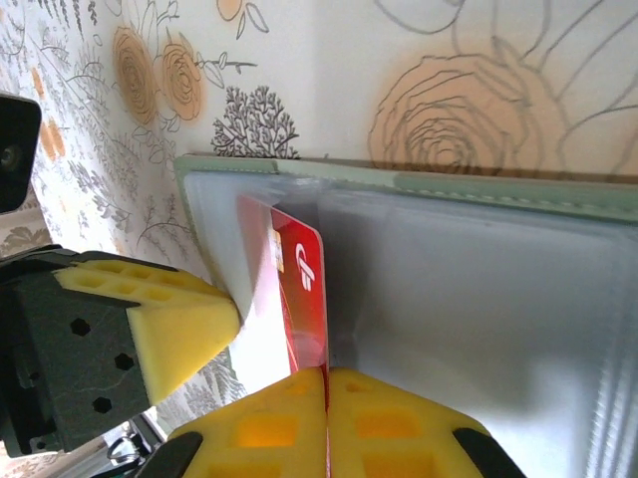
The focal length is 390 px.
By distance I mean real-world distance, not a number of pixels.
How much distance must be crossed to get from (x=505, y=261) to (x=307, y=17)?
7.0cm

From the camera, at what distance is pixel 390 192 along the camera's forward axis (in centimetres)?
9.0

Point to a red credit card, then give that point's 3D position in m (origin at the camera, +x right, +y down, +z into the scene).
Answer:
[304,289], at (-0.004, 0.013, 0.099)

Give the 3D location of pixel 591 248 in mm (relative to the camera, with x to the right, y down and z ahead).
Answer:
(44, 2, 63)

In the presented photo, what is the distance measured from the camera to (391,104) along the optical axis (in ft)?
0.270

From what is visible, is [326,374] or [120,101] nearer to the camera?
[326,374]

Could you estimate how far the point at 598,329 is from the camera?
0.067 meters

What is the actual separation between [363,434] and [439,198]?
0.048 metres

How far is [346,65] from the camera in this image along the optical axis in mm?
87

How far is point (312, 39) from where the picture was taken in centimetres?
9.1

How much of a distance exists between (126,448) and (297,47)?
514 mm

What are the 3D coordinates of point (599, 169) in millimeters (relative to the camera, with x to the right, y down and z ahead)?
(44, -11, 60)

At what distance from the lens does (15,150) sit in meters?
0.141

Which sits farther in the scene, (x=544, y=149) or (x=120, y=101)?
(x=120, y=101)

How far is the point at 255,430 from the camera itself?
70 mm

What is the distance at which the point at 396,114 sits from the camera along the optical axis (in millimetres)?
82

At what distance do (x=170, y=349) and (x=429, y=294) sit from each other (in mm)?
89

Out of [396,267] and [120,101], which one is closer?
[396,267]
